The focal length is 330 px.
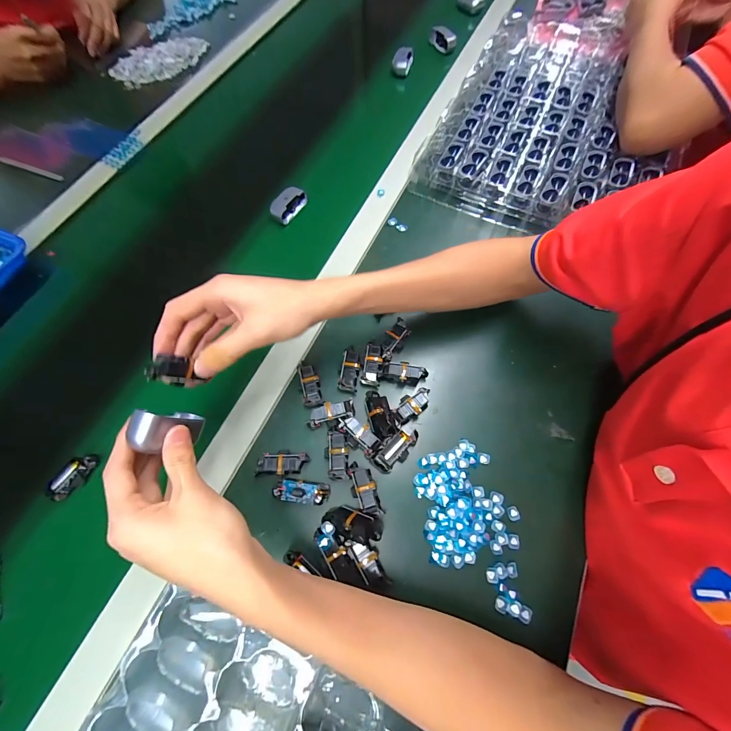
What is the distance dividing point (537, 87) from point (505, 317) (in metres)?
0.432

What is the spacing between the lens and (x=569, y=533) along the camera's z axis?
31.6 cm

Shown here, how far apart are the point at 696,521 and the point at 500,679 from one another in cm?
16.3

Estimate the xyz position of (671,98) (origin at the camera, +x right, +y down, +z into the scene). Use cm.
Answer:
(38.4, -33.5, 41.1)

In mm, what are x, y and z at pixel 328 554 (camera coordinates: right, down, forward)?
(-34, 173, 300)

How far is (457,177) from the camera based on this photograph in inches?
18.27

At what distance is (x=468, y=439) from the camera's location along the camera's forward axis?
35.6 cm

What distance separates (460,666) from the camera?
0.222 meters

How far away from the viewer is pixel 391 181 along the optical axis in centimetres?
50.6

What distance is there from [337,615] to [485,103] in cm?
69.2

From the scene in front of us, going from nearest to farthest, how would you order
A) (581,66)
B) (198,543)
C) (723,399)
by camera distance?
(723,399)
(198,543)
(581,66)

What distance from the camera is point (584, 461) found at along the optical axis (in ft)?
1.130

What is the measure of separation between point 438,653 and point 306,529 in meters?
0.154

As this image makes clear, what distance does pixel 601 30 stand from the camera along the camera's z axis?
61.8cm

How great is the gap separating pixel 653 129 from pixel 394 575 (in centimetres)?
63.1

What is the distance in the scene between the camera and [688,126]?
42.0cm

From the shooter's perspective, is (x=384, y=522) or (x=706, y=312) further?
(x=384, y=522)

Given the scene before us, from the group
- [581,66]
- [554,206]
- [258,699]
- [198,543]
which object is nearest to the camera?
[198,543]

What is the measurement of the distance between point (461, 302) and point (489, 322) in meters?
0.071

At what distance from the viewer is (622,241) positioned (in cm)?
25.2

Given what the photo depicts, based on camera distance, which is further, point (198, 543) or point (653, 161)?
point (653, 161)

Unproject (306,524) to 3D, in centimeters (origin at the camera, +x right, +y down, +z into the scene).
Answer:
(-5.9, 16.0, 33.0)

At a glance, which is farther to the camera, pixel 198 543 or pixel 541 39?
pixel 541 39
